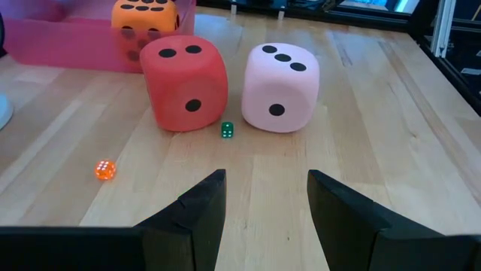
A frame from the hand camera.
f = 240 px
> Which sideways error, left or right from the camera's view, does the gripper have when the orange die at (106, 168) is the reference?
right
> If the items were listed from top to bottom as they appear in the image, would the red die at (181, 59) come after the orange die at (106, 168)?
no
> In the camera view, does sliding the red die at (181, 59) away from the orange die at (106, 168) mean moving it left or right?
right
